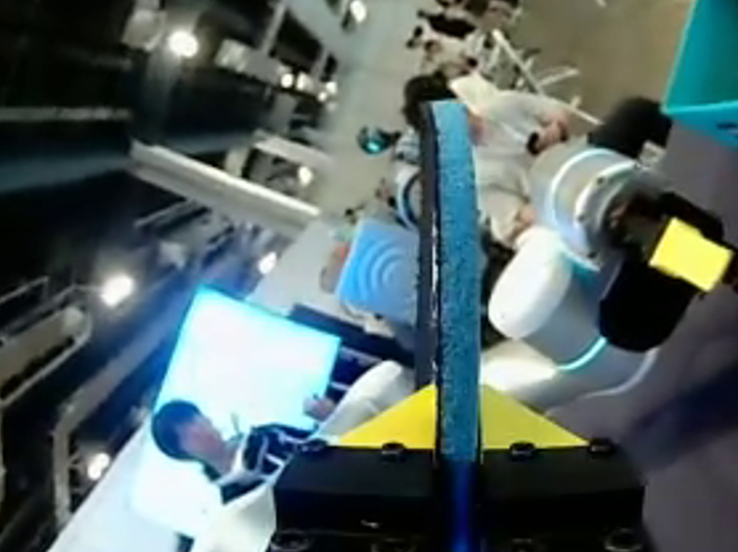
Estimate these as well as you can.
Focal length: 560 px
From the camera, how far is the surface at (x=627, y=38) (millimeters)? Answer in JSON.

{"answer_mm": 3182}

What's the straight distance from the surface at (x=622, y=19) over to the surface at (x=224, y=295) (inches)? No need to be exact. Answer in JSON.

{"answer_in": 126}

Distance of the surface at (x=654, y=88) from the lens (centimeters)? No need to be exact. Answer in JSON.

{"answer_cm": 267}

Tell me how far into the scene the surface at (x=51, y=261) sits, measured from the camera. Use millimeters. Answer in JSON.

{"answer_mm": 5684}

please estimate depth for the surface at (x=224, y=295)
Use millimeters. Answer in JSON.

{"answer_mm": 2310}

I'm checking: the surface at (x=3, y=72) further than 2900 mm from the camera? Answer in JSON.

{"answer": true}

